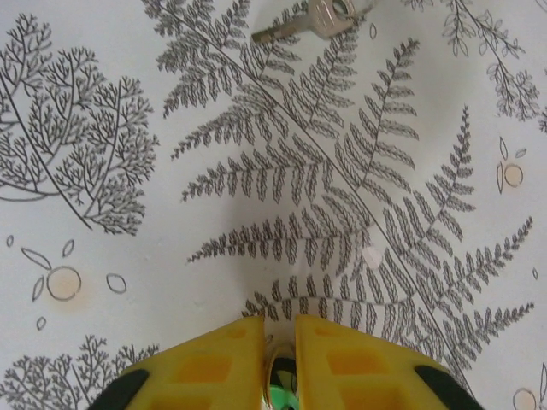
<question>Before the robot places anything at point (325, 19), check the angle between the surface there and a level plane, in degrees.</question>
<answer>1 deg</answer>
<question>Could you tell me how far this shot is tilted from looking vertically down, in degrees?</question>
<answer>9 deg</answer>
